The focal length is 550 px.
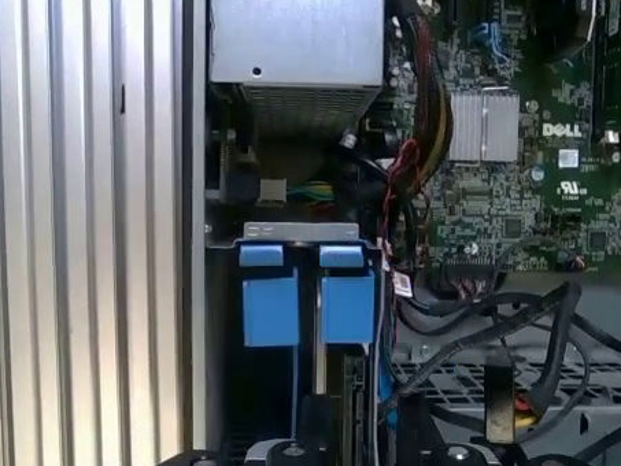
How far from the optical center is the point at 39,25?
351 millimetres

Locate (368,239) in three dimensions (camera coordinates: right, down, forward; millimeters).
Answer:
(31, 3, 294)

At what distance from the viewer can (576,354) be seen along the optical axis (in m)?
0.36

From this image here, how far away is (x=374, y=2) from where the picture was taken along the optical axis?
19.8cm

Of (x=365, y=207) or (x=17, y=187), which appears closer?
(x=365, y=207)

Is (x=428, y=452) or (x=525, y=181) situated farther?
(x=525, y=181)

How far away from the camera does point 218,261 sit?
0.22 meters

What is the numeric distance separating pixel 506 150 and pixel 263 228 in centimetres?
19.9

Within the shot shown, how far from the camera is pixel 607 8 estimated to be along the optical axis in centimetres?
33.2

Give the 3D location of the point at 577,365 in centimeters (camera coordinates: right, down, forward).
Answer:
(17.4, 8.6, 34.6)

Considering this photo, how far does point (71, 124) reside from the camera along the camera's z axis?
0.35m

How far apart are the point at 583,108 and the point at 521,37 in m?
0.06

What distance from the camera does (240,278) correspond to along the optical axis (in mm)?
209

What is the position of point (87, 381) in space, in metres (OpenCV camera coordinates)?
(-0.148, 0.099, 0.357)

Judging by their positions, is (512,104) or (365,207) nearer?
(365,207)

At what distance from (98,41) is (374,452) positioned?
302 millimetres

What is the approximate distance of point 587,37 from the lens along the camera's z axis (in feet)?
0.92

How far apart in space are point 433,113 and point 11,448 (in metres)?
0.34

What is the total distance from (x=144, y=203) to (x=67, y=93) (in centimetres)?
8.5

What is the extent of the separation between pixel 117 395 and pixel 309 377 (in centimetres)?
18.4

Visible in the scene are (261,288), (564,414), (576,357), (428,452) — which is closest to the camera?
(428,452)

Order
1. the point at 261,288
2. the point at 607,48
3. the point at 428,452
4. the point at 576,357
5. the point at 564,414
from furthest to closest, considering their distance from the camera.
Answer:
the point at 576,357 → the point at 607,48 → the point at 564,414 → the point at 261,288 → the point at 428,452

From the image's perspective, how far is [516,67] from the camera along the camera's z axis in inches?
13.51
